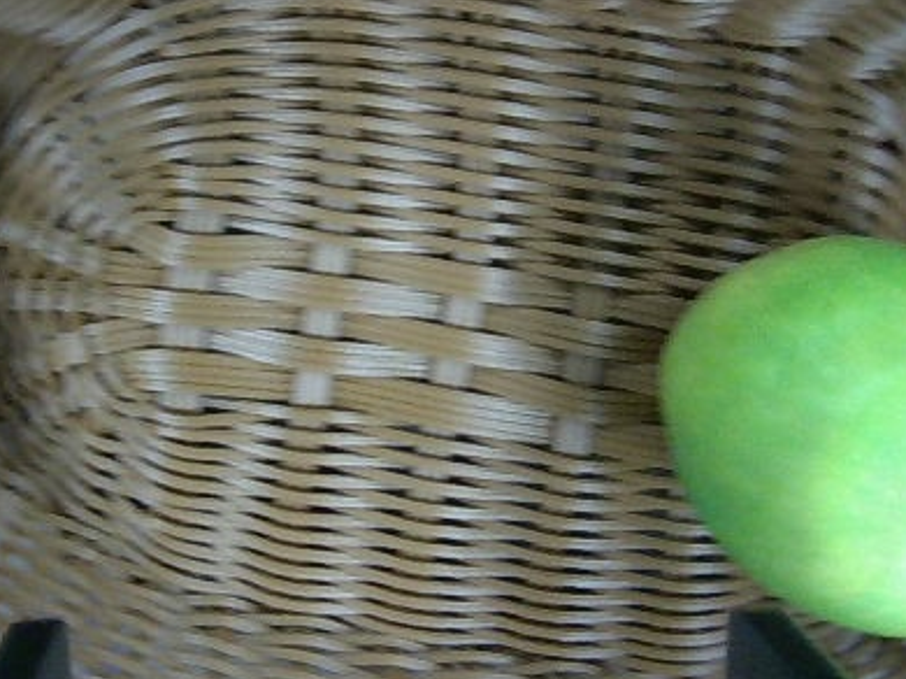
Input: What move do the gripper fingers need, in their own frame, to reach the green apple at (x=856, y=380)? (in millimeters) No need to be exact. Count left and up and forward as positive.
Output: (-94, 27, 53)
